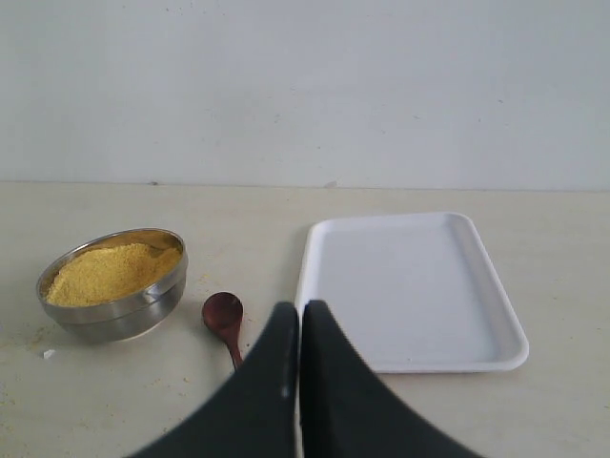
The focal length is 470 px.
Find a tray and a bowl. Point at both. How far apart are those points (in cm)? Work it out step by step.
Tray: at (410, 285), depth ≈ 48.0 cm
Bowl: at (121, 319), depth ≈ 42.0 cm
Offset across the image ≈ 27.1 cm
Depth offset = 48.0 − 42.0 = 6.0 cm
Total distance = √(offset across the image² + depth offset²) = √(27.1² + 6.0²) = 27.8 cm
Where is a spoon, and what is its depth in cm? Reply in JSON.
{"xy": [223, 309], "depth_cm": 46.5}
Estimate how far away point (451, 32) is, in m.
0.572
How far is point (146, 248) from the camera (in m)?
0.520
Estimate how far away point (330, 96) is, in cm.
65.3
